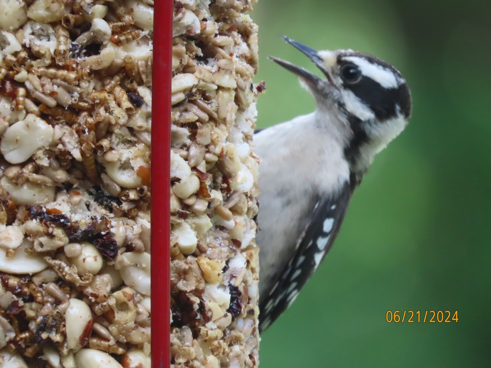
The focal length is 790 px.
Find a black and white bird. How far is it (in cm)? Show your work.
Location: (319, 164)
Edges: (260, 328), (366, 54)
Span in the image = sqrt((366 - 260)^2 + (328 - 54)^2) = 294 px
Real span ≈ 9.0 cm
Depth = focal length * real span / span in the image = 790 * 9.0 / 294 = 24.2 cm
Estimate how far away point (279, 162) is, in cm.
23.9
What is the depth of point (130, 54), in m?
0.138
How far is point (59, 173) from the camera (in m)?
0.136
